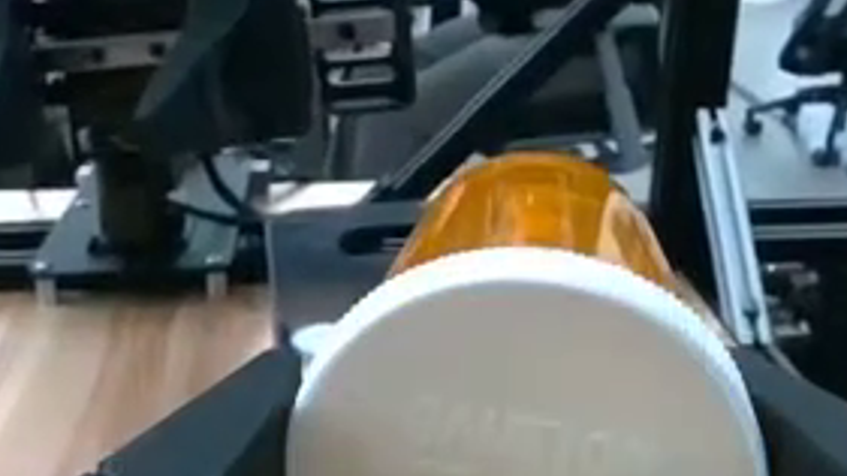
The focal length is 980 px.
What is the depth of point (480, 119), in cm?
63.1
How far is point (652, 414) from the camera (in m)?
0.09
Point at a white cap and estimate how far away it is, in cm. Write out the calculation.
Position in the image: (525, 447)
Edge pixels: (287, 471), (764, 471)
Size in the image = 764 - 287 = 477 px
Real size ≈ 4.4 cm
Distance = focal length * real size / size in the image = 980 * 4.4 / 477 = 9.0 cm
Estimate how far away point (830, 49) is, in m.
3.68
